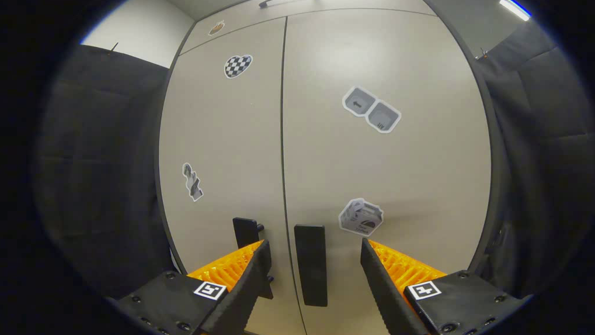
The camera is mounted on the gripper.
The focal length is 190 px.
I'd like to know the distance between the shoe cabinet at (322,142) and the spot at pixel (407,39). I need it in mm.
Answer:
206 mm.
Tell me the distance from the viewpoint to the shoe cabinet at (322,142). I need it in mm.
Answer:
200 mm.
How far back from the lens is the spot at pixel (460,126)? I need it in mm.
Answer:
148 mm.
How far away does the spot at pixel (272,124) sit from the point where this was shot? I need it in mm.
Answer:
218 mm.
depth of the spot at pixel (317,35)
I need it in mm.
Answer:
200 mm.
